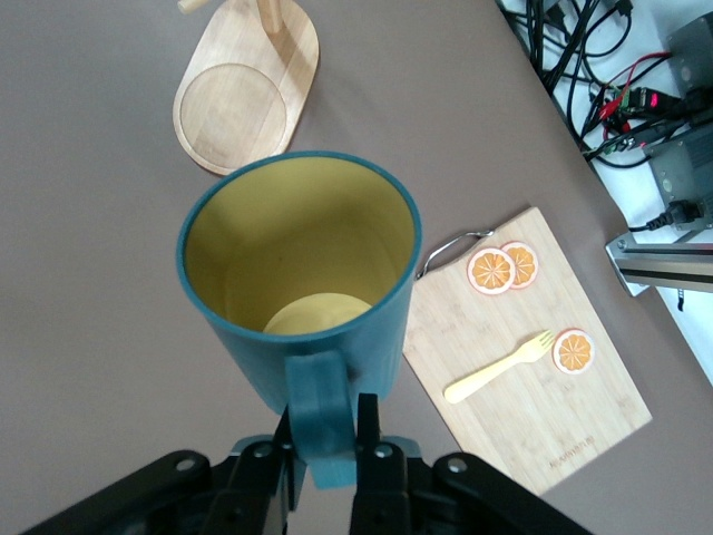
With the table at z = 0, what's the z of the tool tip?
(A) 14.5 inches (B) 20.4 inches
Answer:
A
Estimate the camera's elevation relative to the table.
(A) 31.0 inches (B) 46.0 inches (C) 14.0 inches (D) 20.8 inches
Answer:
D
